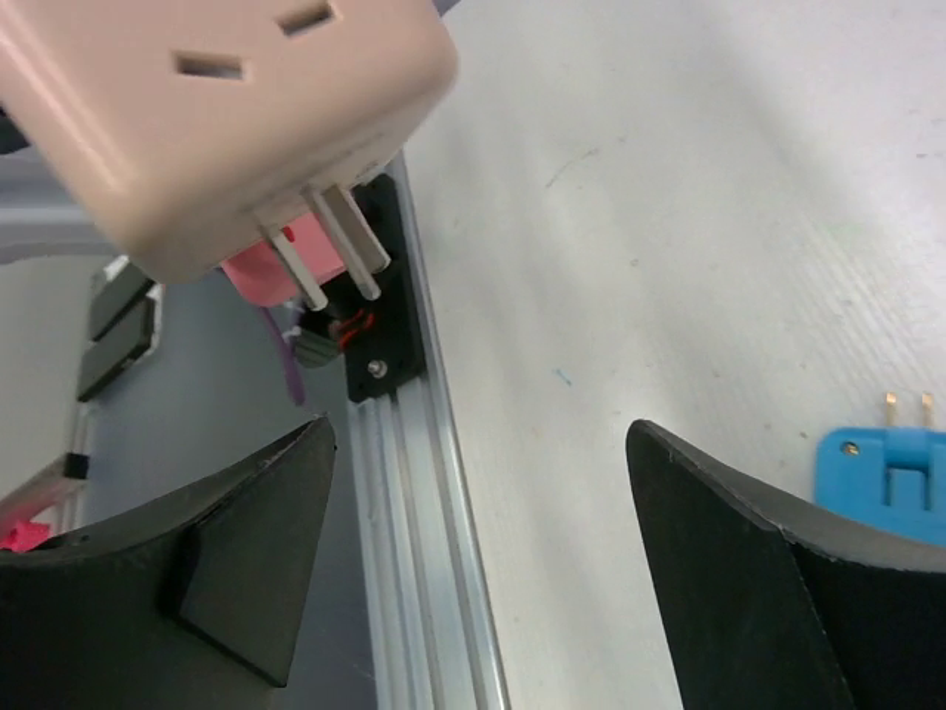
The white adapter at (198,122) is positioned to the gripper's left.
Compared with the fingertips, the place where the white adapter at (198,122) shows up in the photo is higher.
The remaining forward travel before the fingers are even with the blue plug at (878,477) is 3.0 cm.
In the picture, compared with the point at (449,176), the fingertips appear lower.
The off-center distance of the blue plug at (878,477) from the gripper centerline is 15.8 cm right.
